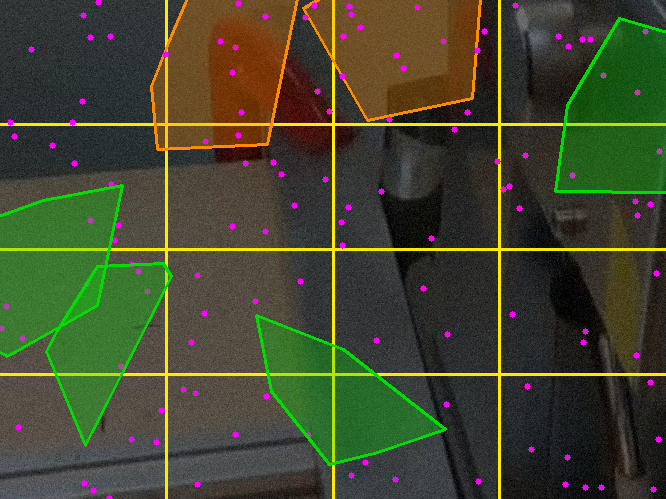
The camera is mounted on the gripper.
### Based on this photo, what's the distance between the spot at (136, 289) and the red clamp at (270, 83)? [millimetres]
131 mm.

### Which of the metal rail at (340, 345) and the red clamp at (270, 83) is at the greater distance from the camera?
The red clamp.

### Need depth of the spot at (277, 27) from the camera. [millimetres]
855 mm.

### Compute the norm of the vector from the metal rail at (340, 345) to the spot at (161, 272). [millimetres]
155 mm.

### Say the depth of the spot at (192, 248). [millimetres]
779 mm.

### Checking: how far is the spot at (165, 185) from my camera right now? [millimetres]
825 mm.

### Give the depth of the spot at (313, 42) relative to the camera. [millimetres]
840 mm.

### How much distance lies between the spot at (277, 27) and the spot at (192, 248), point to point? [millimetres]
156 mm.

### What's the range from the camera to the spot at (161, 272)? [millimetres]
763 mm.

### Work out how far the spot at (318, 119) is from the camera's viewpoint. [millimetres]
760 mm.

